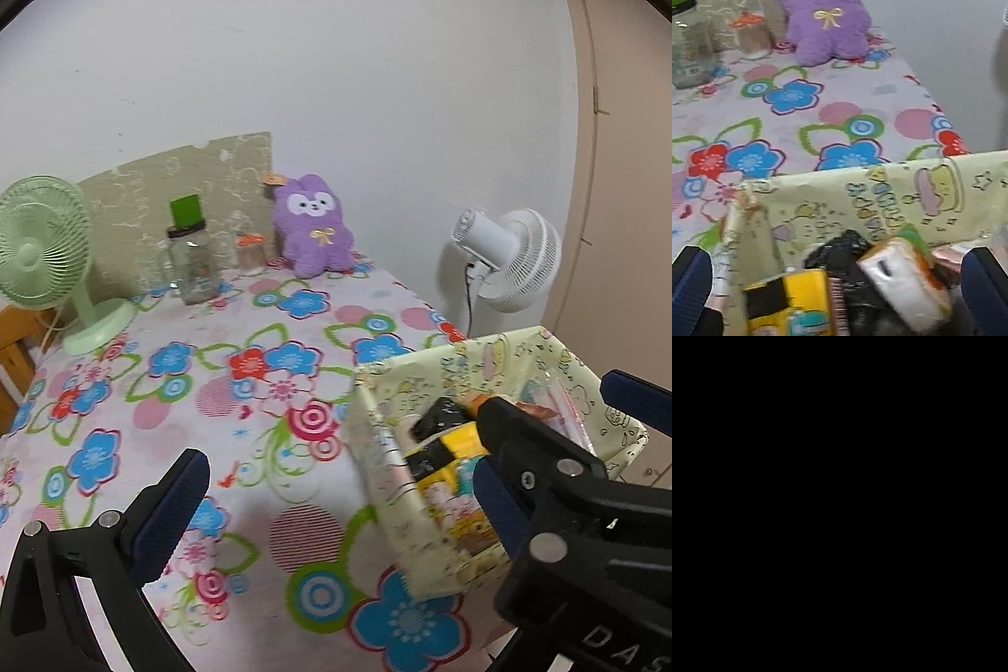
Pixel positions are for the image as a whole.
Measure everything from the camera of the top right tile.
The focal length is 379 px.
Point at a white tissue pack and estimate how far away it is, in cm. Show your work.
Location: (906, 285)
Endpoints: (887, 302), (930, 269)
Size in pixels = sqrt((930 - 887)**2 + (302 - 269)**2) = 54 px
Physical size ~ 2.8 cm
Distance = focal length * physical size / size in pixels = 379 * 2.8 / 54 = 19.7 cm
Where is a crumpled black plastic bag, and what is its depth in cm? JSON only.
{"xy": [838, 253], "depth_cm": 21.3}
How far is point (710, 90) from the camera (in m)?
0.56
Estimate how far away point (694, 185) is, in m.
0.39
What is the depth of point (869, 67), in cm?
56.0
